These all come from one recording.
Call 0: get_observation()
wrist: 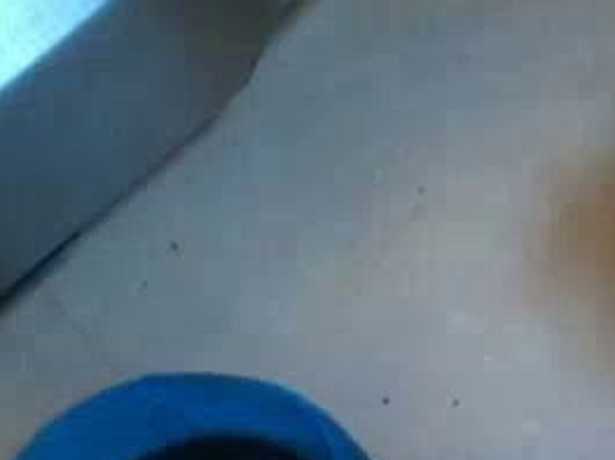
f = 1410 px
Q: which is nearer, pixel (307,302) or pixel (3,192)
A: pixel (3,192)
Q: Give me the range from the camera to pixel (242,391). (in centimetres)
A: 15.7 cm
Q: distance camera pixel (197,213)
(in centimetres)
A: 22.2 cm
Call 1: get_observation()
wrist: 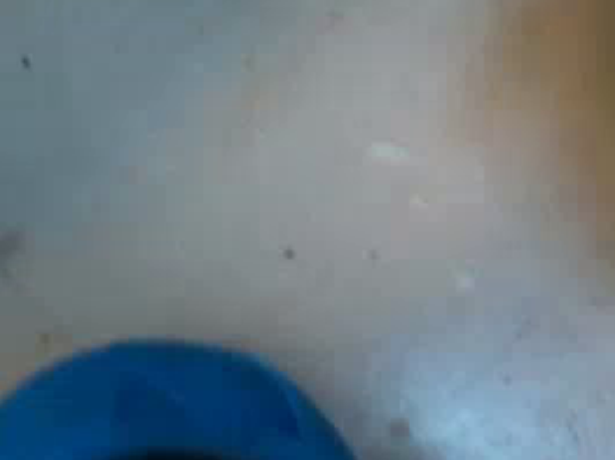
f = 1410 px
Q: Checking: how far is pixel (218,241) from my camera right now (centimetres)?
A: 17.2 cm
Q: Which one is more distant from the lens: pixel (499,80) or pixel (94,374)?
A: pixel (499,80)
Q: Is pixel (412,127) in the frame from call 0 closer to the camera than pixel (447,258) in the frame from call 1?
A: no
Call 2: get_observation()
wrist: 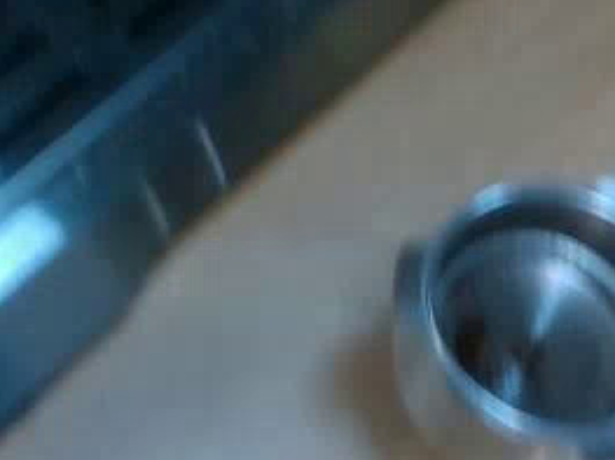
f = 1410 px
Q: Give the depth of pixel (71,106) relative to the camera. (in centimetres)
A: 33.6 cm
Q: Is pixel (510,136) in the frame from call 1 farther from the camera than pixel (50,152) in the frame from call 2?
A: no
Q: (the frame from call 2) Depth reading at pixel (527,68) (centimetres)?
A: 40.9 cm
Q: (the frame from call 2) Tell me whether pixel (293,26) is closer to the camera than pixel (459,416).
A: no
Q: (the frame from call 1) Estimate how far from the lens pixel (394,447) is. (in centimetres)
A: 17.0 cm
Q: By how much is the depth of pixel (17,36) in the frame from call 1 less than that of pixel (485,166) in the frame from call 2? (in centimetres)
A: 22.2 cm
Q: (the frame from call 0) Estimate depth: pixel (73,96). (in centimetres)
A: 18.2 cm
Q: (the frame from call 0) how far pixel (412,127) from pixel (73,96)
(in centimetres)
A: 6.5 cm
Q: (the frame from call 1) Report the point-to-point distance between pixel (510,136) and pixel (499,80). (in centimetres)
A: 0.7 cm
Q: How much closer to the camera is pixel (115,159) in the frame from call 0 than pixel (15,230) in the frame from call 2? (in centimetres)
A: 12.4 cm
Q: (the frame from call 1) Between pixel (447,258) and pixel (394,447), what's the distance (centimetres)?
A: 2.4 cm
